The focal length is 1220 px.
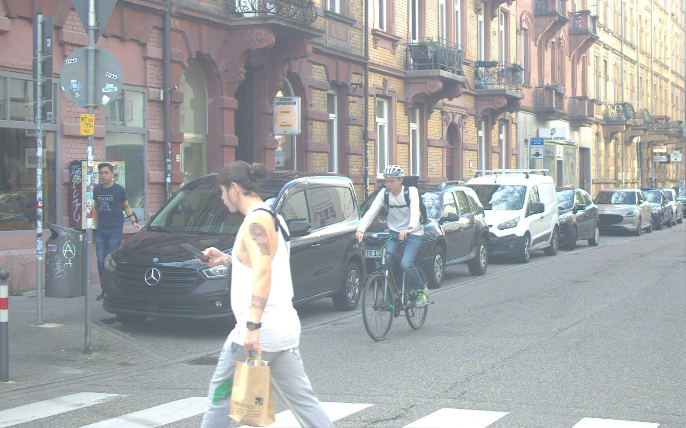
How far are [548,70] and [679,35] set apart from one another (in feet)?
121

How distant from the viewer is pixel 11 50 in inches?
668

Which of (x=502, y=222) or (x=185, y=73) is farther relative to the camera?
(x=502, y=222)

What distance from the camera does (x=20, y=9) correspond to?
17.0 m

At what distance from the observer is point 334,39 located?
27208 mm

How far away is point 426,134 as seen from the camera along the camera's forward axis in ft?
111

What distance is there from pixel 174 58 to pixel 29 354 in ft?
32.4

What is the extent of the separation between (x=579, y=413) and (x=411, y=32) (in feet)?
79.0

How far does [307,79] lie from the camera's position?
84.4 ft

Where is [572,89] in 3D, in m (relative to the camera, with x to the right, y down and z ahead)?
(8.70, -4.47, 45.91)

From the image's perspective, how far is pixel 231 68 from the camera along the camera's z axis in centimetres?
2246

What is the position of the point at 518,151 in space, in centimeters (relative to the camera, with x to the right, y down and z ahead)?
(609, -200, 4197)

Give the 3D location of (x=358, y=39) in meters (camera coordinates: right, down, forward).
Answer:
(0.41, -3.93, 28.48)

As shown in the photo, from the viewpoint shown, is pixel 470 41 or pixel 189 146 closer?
pixel 189 146

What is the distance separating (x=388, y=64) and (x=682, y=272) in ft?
35.1

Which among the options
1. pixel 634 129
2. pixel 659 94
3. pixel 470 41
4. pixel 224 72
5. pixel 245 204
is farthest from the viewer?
pixel 659 94

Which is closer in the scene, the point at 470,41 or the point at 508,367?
the point at 508,367

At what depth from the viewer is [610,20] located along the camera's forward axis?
5744 centimetres

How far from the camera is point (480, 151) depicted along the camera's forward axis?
37534 mm

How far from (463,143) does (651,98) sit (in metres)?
36.0

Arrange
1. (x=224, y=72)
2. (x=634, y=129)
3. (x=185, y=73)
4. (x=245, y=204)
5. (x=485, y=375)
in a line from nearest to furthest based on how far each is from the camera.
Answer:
(x=245, y=204) → (x=485, y=375) → (x=185, y=73) → (x=224, y=72) → (x=634, y=129)

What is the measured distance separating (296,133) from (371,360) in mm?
13253

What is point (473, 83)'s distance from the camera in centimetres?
3367
